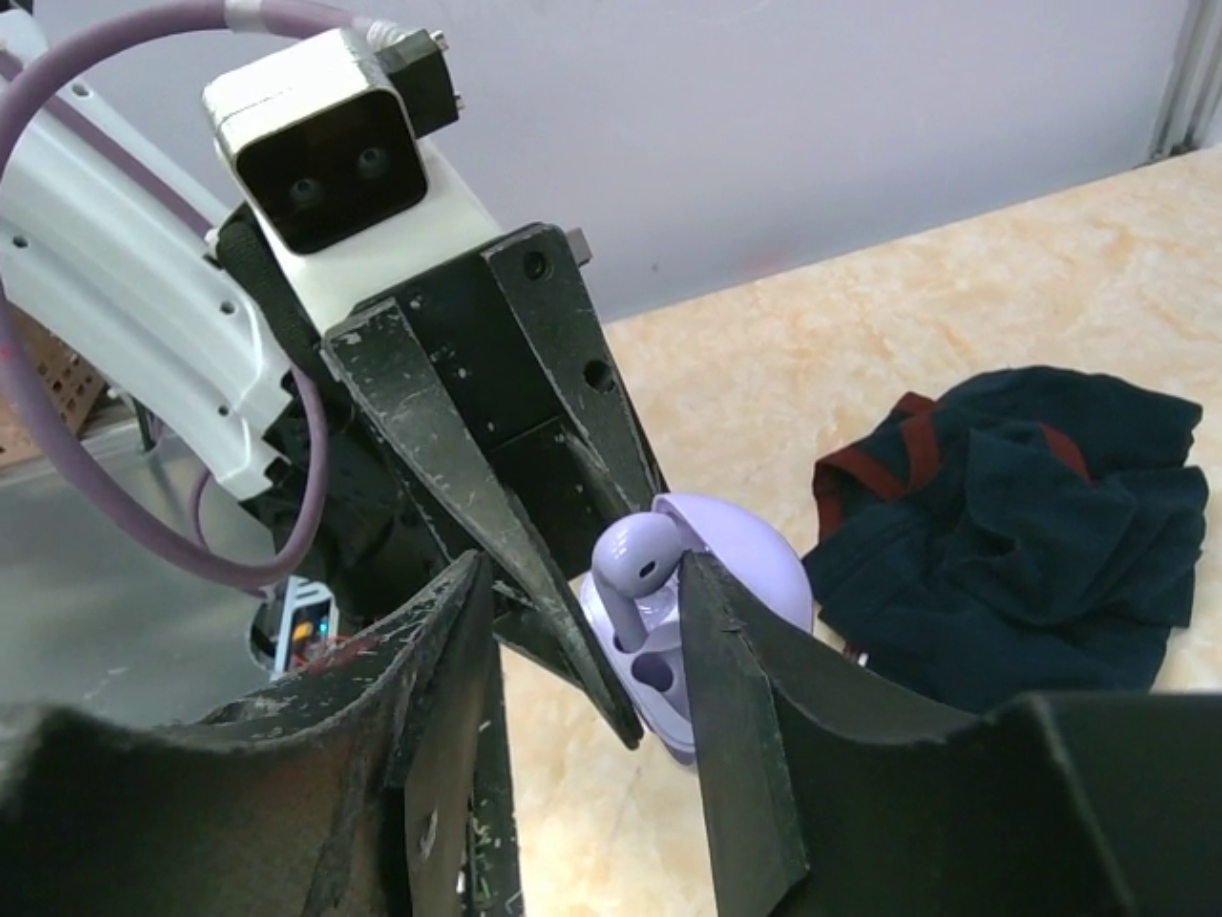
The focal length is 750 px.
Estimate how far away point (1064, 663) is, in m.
0.352
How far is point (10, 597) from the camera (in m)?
0.605
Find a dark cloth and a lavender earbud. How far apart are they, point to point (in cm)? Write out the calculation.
Dark cloth: at (1012, 533), depth ≈ 37.7 cm
Lavender earbud: at (638, 553), depth ≈ 14.0 cm
Difference in the image plane ≈ 19.9 cm
Depth difference = 37.7 - 14.0 = 23.7 cm
Straight-line distance = sqrt(difference in the image plane^2 + depth difference^2) = sqrt(19.9^2 + 23.7^2) = 30.9 cm
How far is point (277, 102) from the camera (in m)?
0.165
